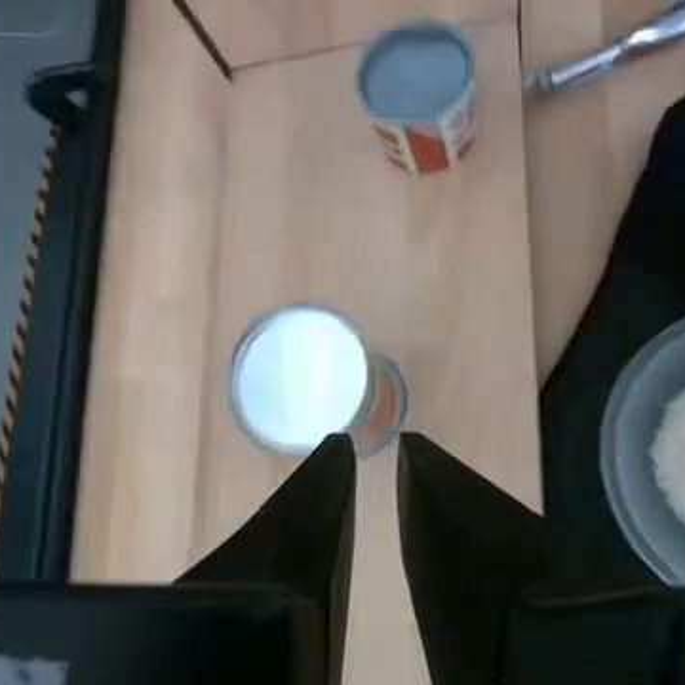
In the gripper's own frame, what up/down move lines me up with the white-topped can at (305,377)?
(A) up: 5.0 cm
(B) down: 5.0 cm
(B) down: 5.0 cm
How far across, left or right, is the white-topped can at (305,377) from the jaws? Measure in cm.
Left: 1.4 cm
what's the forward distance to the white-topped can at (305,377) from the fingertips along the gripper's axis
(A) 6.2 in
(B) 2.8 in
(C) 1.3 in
(A) 6.2 in
